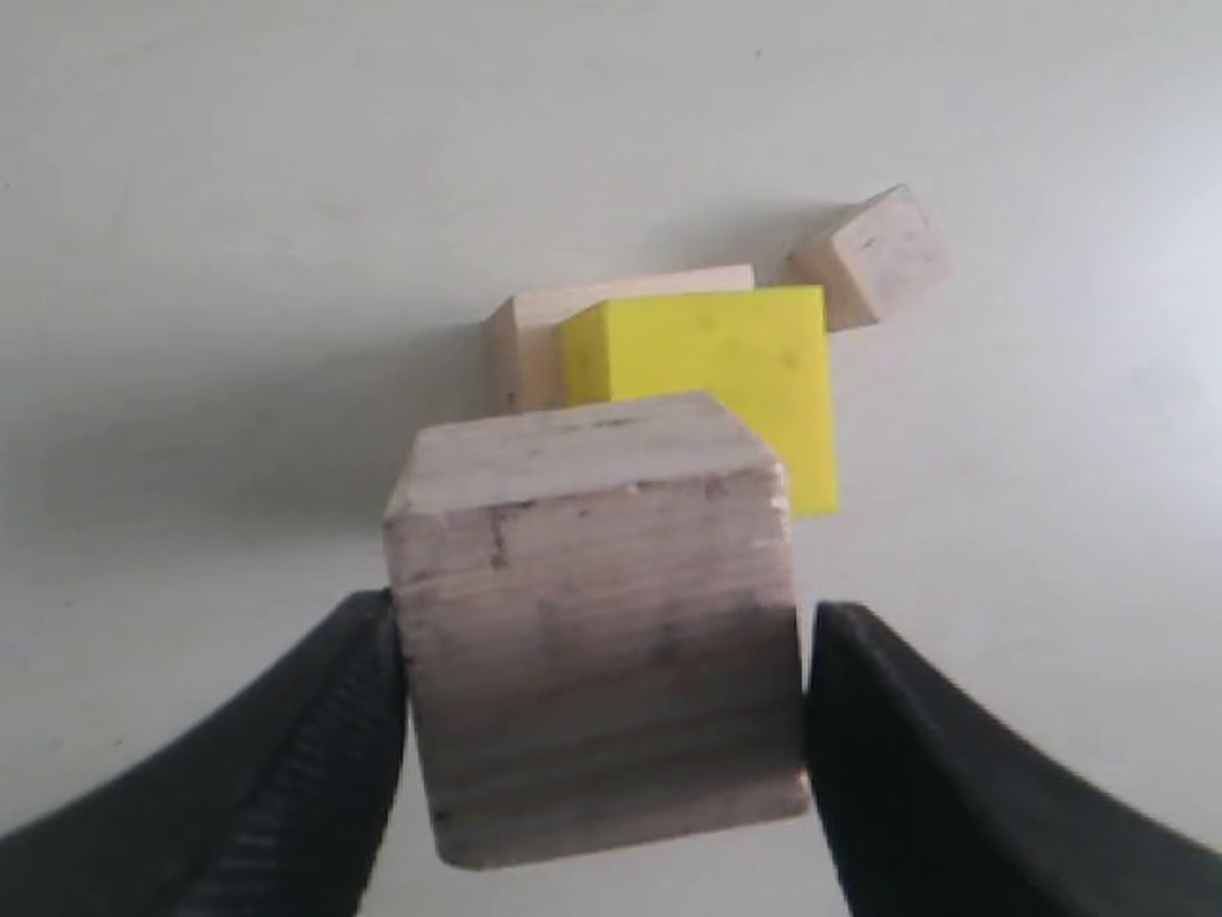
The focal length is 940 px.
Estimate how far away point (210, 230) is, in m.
0.34
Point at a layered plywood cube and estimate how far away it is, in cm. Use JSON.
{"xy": [520, 333], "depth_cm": 28.6}
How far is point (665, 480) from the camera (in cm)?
10.6
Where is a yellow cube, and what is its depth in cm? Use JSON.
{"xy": [753, 348], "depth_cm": 24.3}
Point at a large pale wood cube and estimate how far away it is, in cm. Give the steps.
Location: (592, 577)
Edge pixels: (406, 656), (793, 597)
Size in the image = sqrt((793 - 406)**2 + (656 - 597)**2) = 391 px
Physical size ~ 4.5 cm
Depth = focal length * physical size / size in the image = 940 * 4.5 / 391 = 10.8 cm
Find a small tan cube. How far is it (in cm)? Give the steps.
Location: (881, 256)
Edge pixels: (844, 216), (898, 306)
Size in the image = sqrt((898 - 844)**2 + (306 - 216)**2) = 105 px
Physical size ~ 4.0 cm
Depth = focal length * physical size / size in the image = 940 * 4.0 / 105 = 35.8 cm
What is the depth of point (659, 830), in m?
0.07
